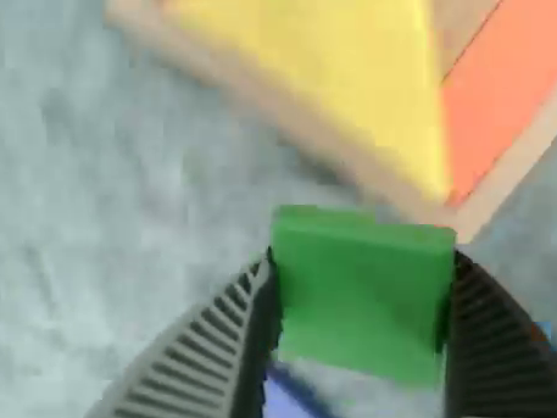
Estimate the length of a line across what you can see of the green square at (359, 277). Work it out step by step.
Physical size ≈ 3.6 cm
Endpoints: (348, 368), (367, 214)
Size in the image = √((367 − 348)² + (368 − 214)²) = 155 px
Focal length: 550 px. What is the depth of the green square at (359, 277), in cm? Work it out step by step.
Depth = focal length × physical size / size in the image = 550 × 3.6 / 155 = 12.8 cm
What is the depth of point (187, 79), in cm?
15.8
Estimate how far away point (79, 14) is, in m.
0.151
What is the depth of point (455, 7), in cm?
14.4
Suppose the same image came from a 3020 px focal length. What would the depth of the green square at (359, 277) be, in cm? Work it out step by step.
Depth = focal length × physical size / size in the image = 3020 × 3.6 / 155 = 70.1 cm
